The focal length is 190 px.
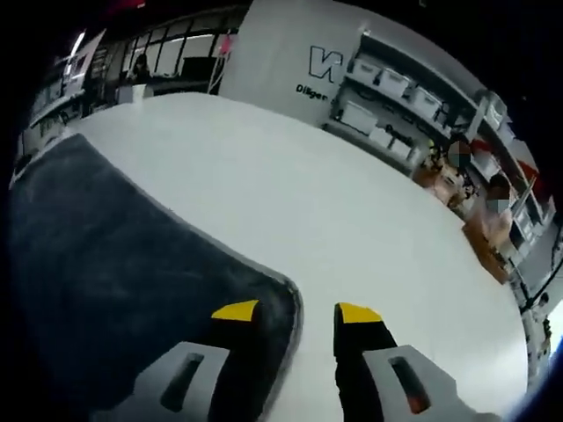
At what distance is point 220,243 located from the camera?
0.159 metres

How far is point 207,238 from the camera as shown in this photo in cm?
15.7

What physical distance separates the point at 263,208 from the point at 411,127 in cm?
261.0

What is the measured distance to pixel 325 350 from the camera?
0.115m

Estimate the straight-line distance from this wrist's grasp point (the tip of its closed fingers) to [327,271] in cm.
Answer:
5.6

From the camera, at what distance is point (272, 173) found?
28.8cm

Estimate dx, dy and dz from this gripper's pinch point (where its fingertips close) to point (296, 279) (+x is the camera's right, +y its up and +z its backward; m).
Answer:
(-0.007, 0.002, -0.032)

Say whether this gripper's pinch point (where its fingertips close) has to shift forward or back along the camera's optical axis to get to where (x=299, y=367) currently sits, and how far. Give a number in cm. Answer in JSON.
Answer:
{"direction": "back", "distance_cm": 2.7}

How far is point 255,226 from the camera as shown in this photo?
0.625 ft

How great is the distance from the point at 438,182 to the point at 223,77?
3075 mm

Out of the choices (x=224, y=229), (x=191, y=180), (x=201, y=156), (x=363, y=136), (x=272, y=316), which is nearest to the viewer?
(x=272, y=316)

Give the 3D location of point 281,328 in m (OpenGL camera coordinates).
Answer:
(-0.008, -0.078, -0.117)

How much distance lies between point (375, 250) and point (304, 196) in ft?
0.410

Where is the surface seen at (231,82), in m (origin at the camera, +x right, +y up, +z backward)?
(-0.914, 2.094, -2.167)

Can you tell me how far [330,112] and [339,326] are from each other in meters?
2.478

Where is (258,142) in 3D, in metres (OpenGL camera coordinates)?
(-0.072, 0.165, -0.375)

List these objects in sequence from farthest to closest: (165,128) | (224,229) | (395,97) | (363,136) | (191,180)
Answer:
(363,136) → (395,97) → (165,128) → (191,180) → (224,229)

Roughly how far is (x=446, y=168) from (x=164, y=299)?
1.488 meters

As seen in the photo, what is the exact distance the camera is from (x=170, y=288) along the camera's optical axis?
0.108m

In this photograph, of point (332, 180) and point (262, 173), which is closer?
point (262, 173)

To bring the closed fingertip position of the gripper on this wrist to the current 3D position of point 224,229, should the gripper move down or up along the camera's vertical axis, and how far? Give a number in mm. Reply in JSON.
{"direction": "up", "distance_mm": 45}

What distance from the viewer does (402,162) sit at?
5.789 ft

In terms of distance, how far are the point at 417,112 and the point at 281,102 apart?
5.834 feet

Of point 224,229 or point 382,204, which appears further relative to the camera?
point 382,204

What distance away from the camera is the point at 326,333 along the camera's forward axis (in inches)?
5.00

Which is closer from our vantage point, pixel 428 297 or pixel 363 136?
pixel 428 297

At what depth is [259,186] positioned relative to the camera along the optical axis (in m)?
0.248
